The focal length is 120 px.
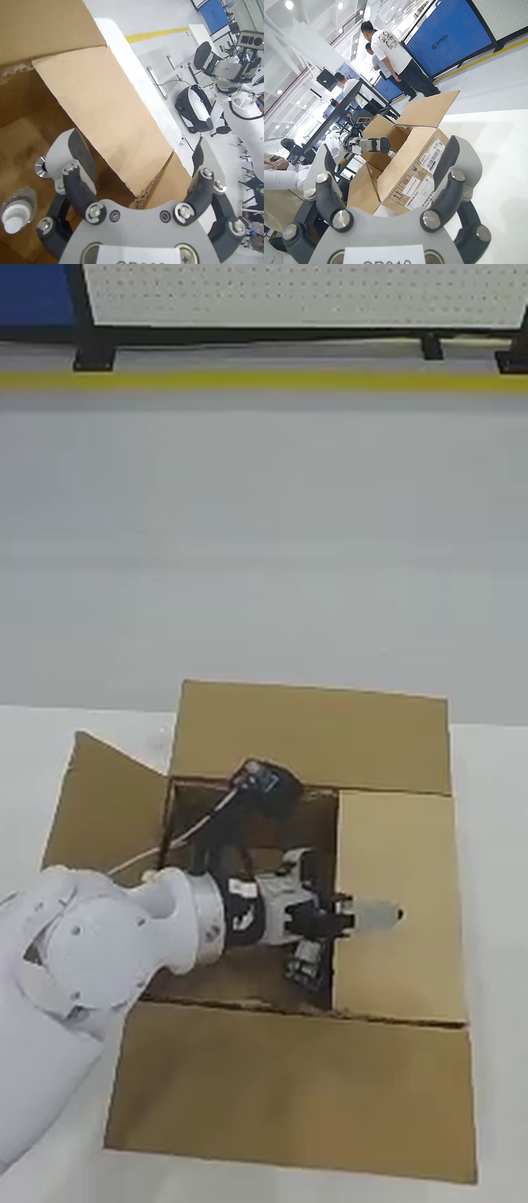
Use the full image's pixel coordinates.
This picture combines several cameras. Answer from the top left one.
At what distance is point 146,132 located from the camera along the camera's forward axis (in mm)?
209

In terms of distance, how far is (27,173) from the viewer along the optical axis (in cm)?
21.9

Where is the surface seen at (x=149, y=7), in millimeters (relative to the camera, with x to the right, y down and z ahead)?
(309, -2329, 2071)

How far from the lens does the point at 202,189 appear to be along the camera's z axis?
0.233 feet

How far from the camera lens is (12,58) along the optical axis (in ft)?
0.382

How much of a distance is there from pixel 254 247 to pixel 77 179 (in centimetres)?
464.8

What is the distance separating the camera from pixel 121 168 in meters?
0.171

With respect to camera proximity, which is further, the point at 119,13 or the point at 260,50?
the point at 119,13

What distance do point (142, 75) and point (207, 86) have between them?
104.42 inches

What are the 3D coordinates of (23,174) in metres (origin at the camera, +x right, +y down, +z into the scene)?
(-0.196, 0.077, 0.215)

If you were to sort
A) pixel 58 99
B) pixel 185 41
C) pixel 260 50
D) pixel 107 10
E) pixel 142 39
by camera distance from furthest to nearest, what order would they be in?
pixel 185 41, pixel 142 39, pixel 107 10, pixel 260 50, pixel 58 99

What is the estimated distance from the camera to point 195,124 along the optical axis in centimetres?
167.2

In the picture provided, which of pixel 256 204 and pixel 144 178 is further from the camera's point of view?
pixel 256 204

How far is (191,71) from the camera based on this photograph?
2.511 meters

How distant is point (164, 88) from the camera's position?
1676 millimetres

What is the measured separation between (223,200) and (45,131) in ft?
0.985

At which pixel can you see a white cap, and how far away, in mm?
(17, 215), 115 mm

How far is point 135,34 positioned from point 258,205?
4.996 meters
